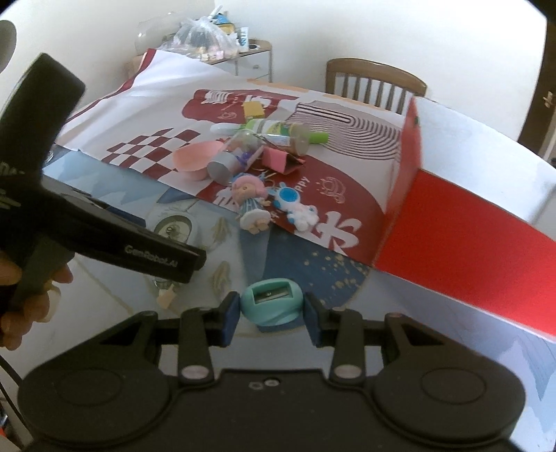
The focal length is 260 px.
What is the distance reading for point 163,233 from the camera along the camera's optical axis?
0.223 metres

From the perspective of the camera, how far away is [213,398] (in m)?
0.048

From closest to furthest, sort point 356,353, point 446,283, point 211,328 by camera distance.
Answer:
point 356,353 → point 211,328 → point 446,283

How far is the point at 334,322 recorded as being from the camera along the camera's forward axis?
96 millimetres

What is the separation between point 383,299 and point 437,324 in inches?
2.20

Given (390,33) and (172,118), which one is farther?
(390,33)

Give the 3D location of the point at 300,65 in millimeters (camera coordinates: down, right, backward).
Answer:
(-837, 137, -1049)

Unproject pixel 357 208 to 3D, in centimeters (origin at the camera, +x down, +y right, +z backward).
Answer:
(-3.2, 9.1, -26.9)

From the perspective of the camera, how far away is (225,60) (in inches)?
31.61

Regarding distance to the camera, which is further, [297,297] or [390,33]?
[390,33]

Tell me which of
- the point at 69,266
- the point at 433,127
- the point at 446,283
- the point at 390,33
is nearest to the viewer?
the point at 446,283

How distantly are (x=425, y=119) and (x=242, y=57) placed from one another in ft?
3.027

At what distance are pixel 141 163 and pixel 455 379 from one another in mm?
389

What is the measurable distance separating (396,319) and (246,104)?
42.2 cm

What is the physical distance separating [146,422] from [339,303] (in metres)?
0.179

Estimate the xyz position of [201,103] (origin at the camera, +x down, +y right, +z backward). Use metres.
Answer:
(-0.286, -0.153, -0.485)

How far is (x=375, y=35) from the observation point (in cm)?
78.6

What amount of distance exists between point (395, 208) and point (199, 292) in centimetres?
17.2

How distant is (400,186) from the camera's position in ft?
0.643

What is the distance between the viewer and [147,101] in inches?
21.11

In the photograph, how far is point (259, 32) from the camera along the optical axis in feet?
3.280

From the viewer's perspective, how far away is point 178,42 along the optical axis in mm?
720

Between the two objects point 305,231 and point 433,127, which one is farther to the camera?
point 433,127
